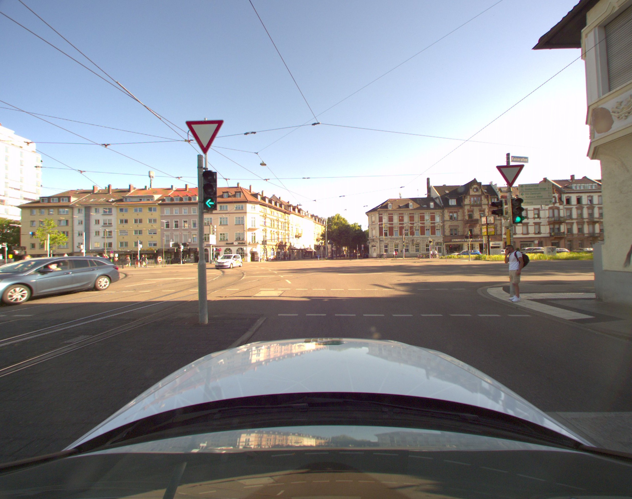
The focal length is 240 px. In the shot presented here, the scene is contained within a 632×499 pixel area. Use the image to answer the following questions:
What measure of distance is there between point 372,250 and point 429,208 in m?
16.4

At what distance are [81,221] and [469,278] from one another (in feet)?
271

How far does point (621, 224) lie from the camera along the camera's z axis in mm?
5784

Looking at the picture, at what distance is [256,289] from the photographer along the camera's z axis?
919cm

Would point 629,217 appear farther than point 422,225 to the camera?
No

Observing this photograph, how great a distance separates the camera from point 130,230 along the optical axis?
57.1 meters

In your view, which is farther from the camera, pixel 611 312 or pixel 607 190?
pixel 607 190

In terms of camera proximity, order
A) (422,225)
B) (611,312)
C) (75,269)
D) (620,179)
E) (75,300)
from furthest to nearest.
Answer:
(422,225)
(75,269)
(75,300)
(620,179)
(611,312)

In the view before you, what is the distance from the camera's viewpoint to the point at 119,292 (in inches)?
368

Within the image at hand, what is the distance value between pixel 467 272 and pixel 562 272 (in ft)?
17.2

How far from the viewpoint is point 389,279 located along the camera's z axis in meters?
12.4

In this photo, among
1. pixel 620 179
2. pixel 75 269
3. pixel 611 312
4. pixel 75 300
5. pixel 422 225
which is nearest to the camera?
pixel 611 312

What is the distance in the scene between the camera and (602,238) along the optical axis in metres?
6.05

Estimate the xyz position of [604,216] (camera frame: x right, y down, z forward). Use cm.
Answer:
(734, -80, 611)

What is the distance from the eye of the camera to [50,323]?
16.7 ft

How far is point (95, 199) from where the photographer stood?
5909 centimetres

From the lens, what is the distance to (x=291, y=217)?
7658 cm

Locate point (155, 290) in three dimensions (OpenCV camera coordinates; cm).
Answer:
(-682, 173, 976)

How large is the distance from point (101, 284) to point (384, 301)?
454 inches

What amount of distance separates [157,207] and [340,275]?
60.0 m

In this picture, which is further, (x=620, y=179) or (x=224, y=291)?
(x=224, y=291)

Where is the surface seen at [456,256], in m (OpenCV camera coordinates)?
(21.65, 1.36, 37.58)

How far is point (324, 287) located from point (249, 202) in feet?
169
